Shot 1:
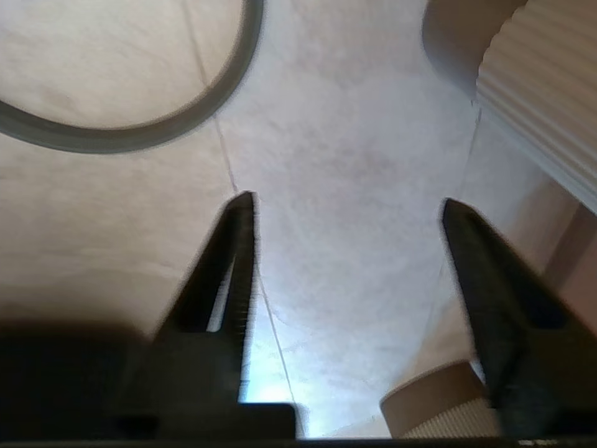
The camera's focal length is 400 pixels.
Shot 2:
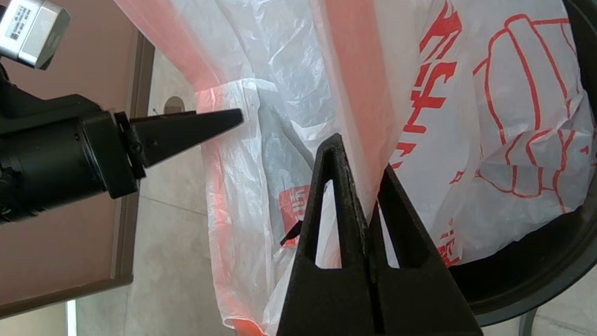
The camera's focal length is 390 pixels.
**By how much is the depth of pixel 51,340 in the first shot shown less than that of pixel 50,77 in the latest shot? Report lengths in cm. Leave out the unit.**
17.2

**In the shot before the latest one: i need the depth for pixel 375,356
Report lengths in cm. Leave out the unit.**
80.3

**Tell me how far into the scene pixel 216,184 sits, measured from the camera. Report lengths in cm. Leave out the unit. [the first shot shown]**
44.1

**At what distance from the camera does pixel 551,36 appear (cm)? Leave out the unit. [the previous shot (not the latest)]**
26.4

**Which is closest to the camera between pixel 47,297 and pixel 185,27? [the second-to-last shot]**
pixel 185,27

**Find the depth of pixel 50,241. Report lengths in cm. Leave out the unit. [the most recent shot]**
69.6

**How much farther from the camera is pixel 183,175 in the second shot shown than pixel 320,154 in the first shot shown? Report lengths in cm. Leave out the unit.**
28.0

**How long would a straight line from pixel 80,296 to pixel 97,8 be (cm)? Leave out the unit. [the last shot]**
54.8

